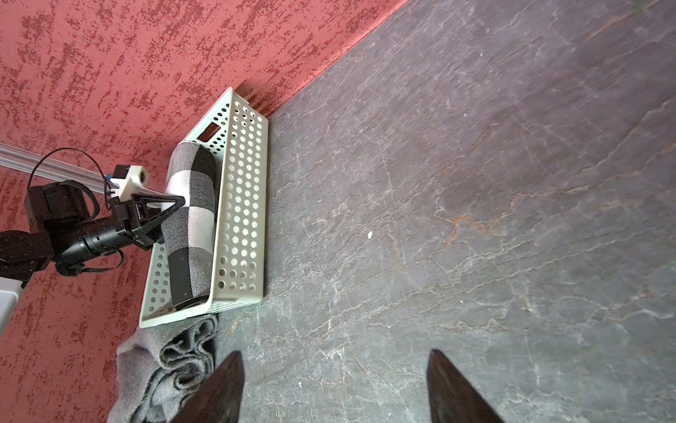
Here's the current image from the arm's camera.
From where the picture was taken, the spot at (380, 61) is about 15 inches away.
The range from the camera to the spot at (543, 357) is 8 inches.
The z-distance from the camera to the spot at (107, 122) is 21 inches.
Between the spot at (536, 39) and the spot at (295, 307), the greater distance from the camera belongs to the spot at (295, 307).
